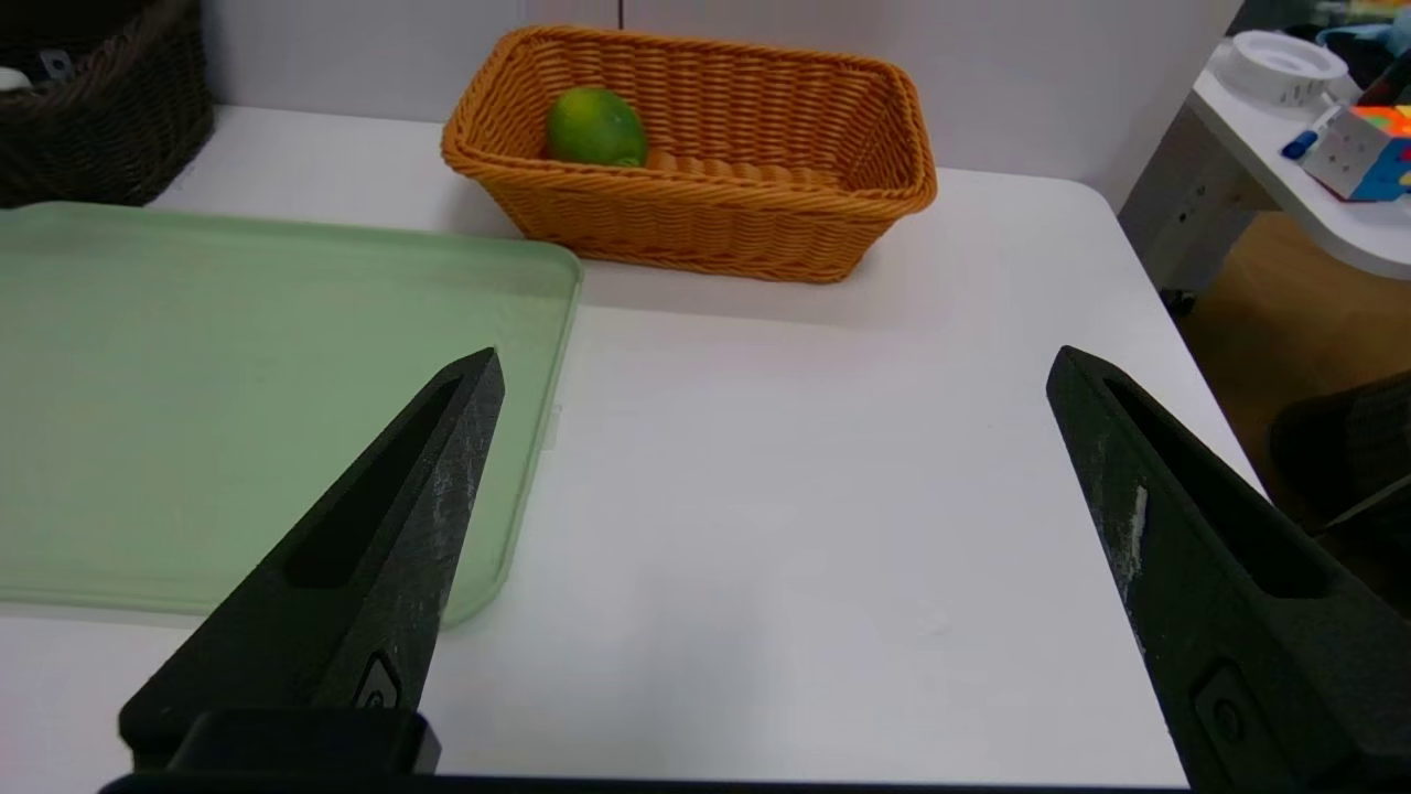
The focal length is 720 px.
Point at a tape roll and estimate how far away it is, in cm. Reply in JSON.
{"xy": [1284, 64], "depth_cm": 70.4}
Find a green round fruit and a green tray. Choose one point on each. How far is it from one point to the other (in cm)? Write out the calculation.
Green round fruit: at (596, 126), depth ≈ 47.1 cm
Green tray: at (167, 386), depth ≈ 39.2 cm
Gap in the image plane ≈ 28.5 cm
Depth gap = 47.1 − 39.2 = 7.9 cm
Distance = √(gap in the image plane² + depth gap²) = √(28.5² + 7.9²) = 29.6 cm
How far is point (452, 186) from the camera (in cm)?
53.5
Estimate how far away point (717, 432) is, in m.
0.398
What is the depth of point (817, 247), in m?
0.447
